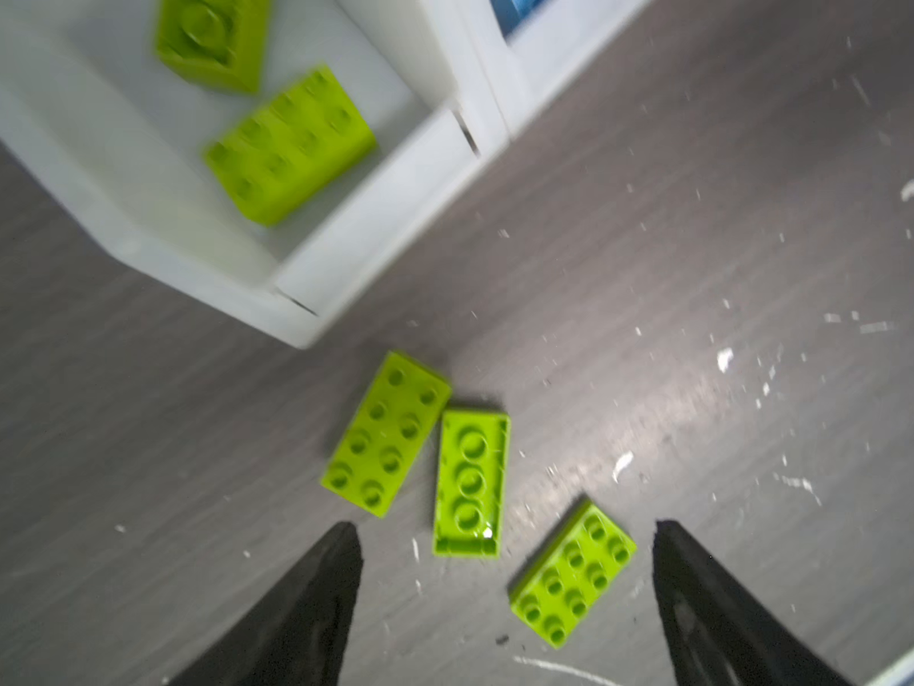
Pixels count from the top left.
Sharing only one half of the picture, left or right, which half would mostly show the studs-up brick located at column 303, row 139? left
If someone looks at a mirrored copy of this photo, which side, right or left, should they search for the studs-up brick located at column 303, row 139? right
